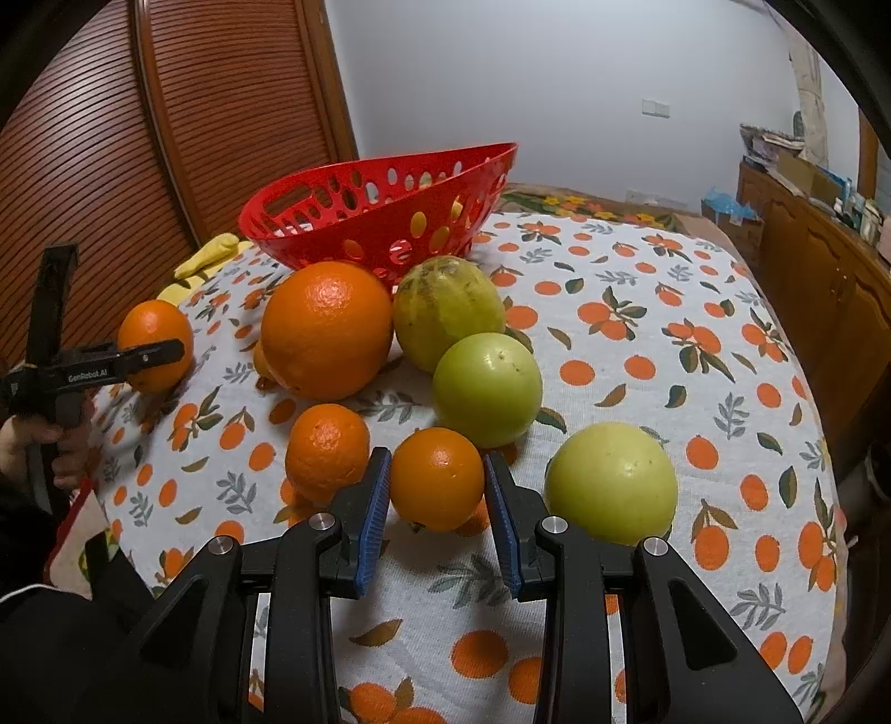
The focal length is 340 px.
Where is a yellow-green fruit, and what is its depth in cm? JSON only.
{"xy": [444, 302], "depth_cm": 16.2}
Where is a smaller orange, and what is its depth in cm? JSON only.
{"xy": [329, 438], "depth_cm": 13.5}
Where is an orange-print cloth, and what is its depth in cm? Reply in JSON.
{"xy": [645, 328], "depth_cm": 20.4}
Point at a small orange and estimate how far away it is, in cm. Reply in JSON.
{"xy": [437, 466], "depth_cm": 10.7}
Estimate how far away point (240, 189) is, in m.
0.83
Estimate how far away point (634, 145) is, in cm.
143.3
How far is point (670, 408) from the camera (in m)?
0.16
